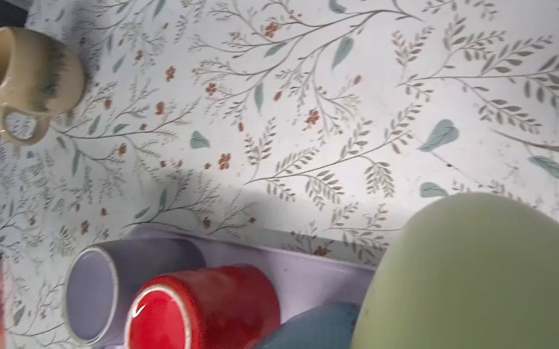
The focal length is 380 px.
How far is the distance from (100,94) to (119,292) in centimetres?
32.0

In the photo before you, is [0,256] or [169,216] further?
[0,256]

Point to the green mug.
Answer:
[530,344]

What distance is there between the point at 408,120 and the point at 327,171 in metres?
0.080

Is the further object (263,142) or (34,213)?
(34,213)

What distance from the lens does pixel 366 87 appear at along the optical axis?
315 millimetres

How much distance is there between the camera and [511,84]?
243 mm

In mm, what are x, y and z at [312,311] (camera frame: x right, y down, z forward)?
(24, 88, 262)

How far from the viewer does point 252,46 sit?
0.403m

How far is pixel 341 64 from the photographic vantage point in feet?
1.096

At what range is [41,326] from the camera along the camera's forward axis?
0.550m

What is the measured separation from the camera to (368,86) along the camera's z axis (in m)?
0.314

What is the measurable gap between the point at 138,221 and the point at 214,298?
0.216 metres

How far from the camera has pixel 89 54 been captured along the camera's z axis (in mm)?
589

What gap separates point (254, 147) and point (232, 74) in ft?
0.278

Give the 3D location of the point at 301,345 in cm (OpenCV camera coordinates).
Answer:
(1.4, 9.1, 21.8)

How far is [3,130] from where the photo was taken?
53.3 cm

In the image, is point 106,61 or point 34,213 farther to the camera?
point 34,213
